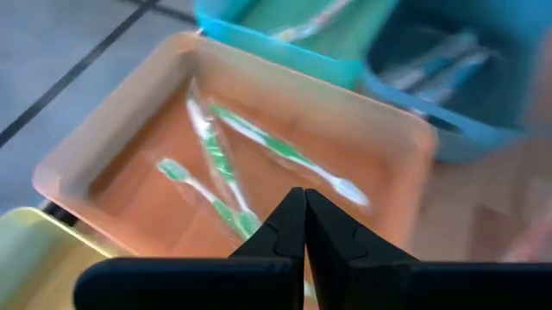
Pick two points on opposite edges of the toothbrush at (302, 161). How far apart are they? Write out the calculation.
Physical size ~ 18.3 cm
Edges: (212, 106), (369, 202)
Size in the image = sqrt((369 - 212)**2 + (202 - 106)**2) = 184 px
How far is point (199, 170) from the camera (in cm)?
26.8
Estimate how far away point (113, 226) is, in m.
0.224
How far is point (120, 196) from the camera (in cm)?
25.9
